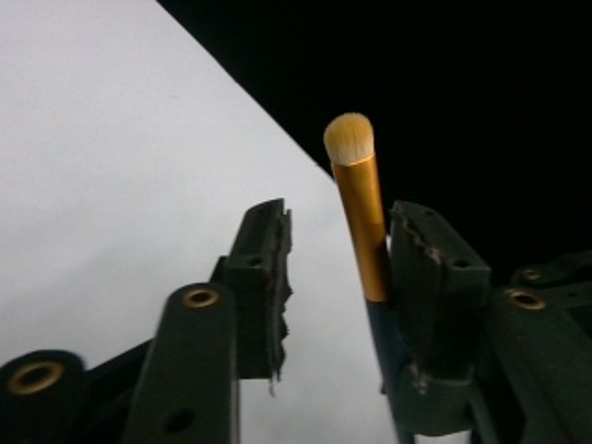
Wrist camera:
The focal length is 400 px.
Query: What's the distance from my viewpoint to the slim gold-ferruled makeup brush at (x=361, y=217)? Reply in plain English.
Result: From the lens, the slim gold-ferruled makeup brush at (x=361, y=217) is about 8.6 centimetres away.
Query: closest to cam between the surface at (x=132, y=185) and the surface at (x=528, y=319)? Reply in plain English.
Result: Comparing the surface at (x=132, y=185) with the surface at (x=528, y=319), the nearer to the camera is the surface at (x=528, y=319).
Query: Checking: how far is the slim gold-ferruled makeup brush at (x=361, y=217) from the surface at (x=359, y=400)? Reply in plain English.
Result: The surface at (x=359, y=400) lies at a distance from the slim gold-ferruled makeup brush at (x=361, y=217) of about 22.5 centimetres.
